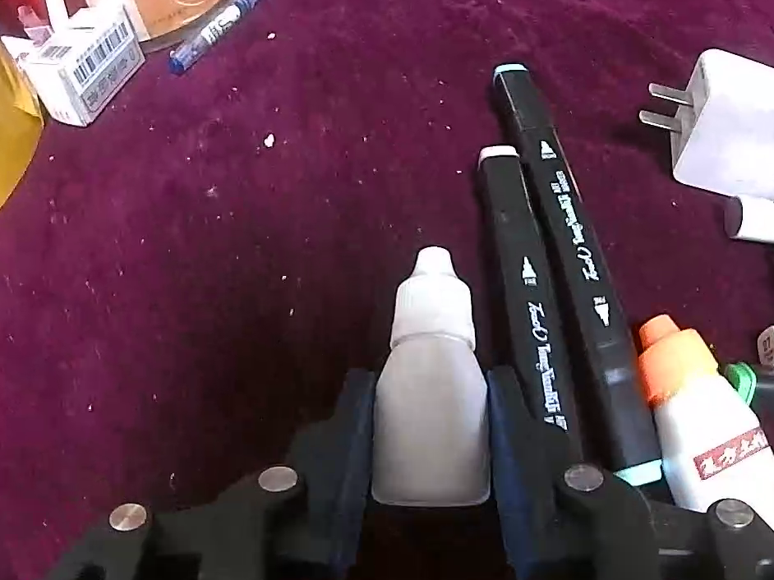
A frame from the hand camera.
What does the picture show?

A black gripper holds a small white bottle over a dark purple cloth, with black markers, an orange-capped bottle, a white plug adapter and a small box nearby.

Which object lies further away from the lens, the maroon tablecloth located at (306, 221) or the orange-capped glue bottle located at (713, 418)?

the maroon tablecloth

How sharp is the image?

Slightly soft and grainy

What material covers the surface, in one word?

Fabric

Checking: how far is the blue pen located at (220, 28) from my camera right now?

20.9 cm

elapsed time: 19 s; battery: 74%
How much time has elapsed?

19 s

